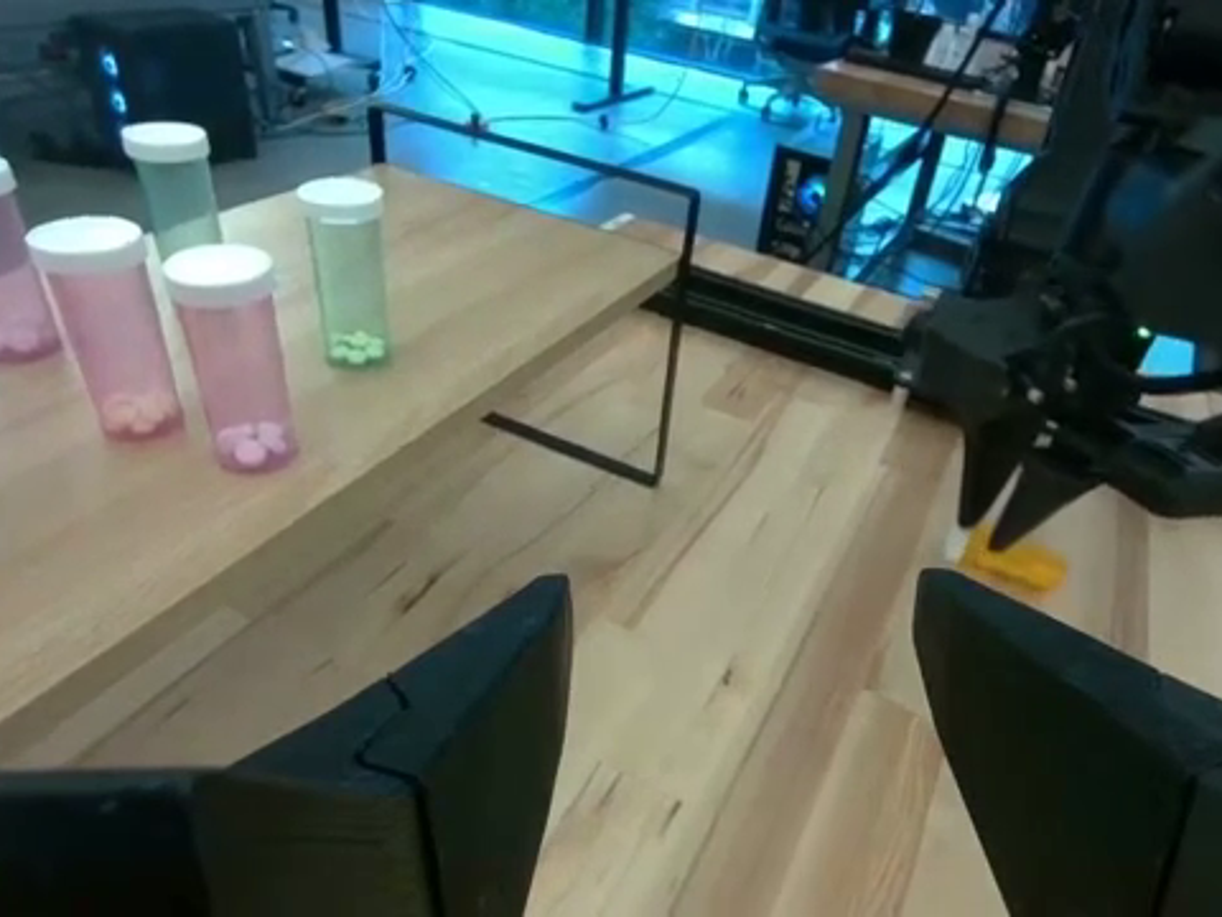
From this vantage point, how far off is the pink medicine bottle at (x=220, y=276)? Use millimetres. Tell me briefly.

Looking through the camera, the pink medicine bottle at (x=220, y=276) is about 212 millimetres away.

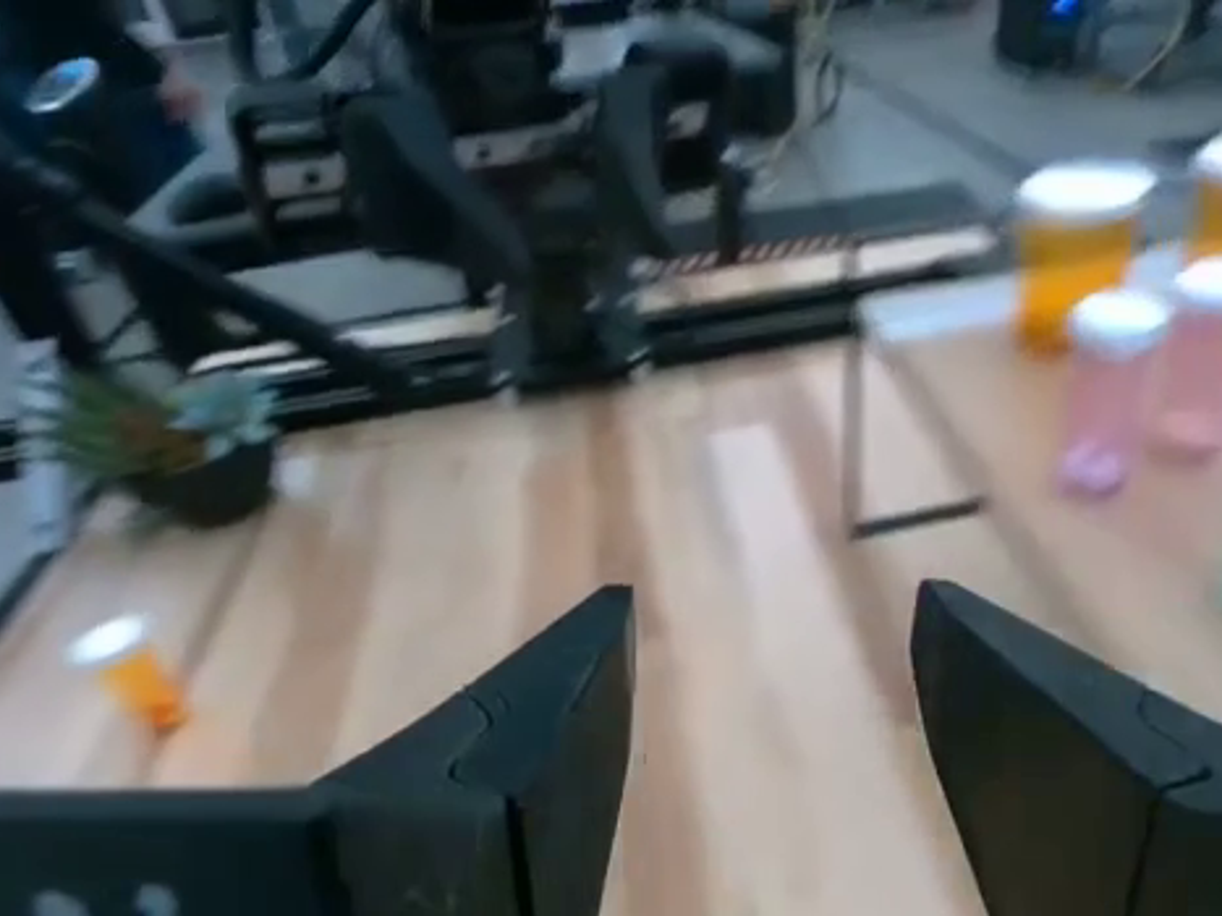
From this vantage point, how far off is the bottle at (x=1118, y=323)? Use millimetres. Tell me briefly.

Looking through the camera, the bottle at (x=1118, y=323) is about 245 millimetres away.

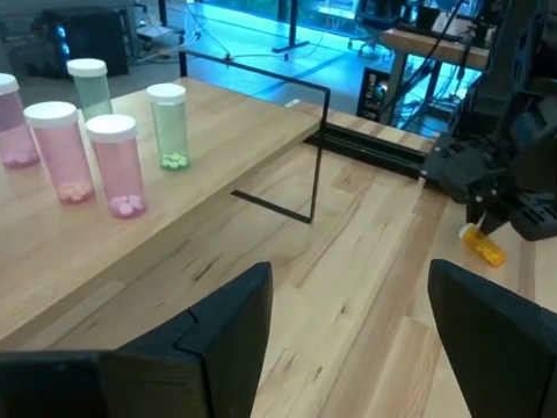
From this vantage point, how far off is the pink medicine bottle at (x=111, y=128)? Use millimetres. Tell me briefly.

Looking through the camera, the pink medicine bottle at (x=111, y=128) is about 213 millimetres away.

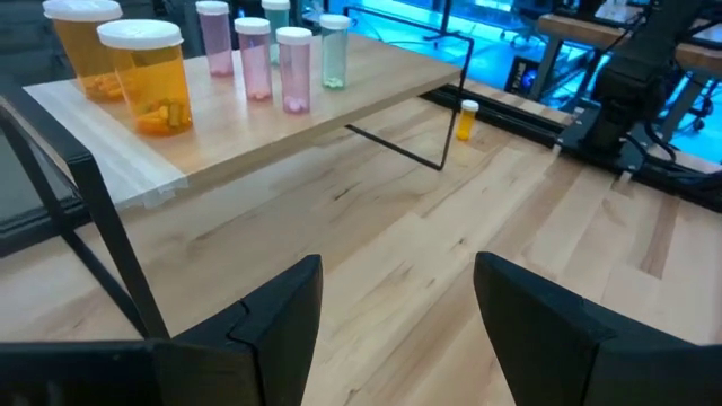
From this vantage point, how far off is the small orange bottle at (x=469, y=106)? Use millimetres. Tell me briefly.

Looking through the camera, the small orange bottle at (x=469, y=106) is about 577 millimetres away.

